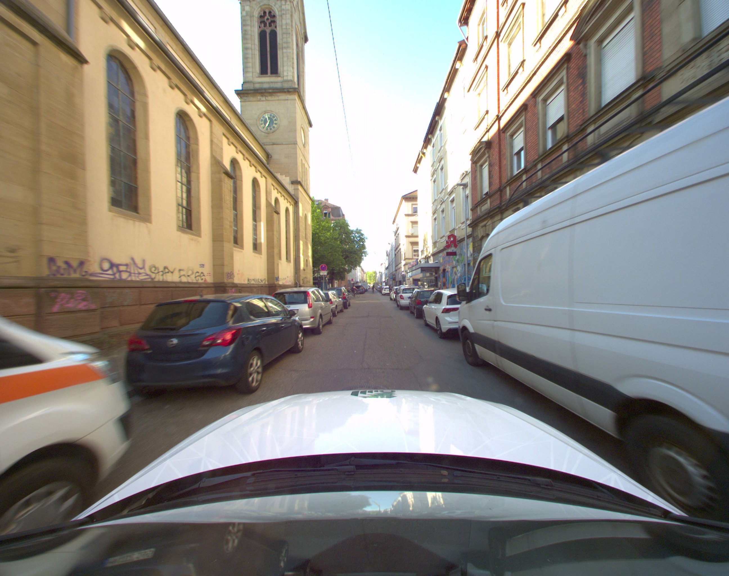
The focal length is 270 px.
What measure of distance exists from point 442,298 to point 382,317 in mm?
5241

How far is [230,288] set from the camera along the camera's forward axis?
1165 centimetres

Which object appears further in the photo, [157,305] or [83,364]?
[157,305]

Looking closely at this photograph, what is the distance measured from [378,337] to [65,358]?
6799 millimetres

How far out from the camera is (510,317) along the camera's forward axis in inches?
141

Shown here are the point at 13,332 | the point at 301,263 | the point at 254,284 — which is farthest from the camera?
the point at 301,263

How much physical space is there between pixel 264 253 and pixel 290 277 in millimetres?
5565

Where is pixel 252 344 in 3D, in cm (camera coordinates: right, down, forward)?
(-171, 84, 400)

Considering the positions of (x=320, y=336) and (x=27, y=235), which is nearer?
(x=27, y=235)

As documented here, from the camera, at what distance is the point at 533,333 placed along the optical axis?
3.11 meters

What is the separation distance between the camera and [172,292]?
29.2ft

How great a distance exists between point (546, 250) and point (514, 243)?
0.69 meters

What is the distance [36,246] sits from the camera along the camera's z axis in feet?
16.7

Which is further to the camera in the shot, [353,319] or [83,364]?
[353,319]

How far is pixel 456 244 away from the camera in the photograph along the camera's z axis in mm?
17757

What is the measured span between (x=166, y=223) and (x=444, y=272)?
1845 cm

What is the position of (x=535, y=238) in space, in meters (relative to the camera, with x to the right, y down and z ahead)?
(1.90, -0.54, 3.11)

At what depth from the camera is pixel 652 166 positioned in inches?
72.6

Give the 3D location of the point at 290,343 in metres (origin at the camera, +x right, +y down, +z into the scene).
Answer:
(-1.70, 1.21, 5.83)

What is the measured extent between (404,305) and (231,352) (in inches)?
572

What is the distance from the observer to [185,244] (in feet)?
32.3

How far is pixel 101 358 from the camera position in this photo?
1850 millimetres

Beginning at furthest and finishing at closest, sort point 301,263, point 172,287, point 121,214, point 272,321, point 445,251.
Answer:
point 301,263 > point 445,251 > point 172,287 > point 121,214 > point 272,321
